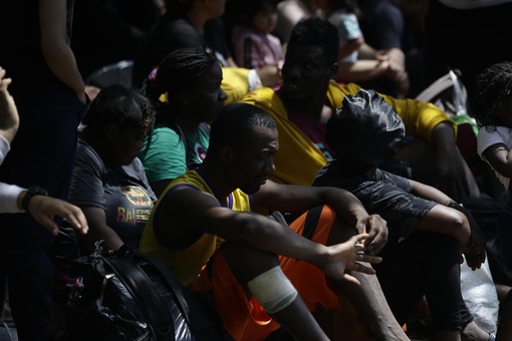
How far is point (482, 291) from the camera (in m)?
9.281
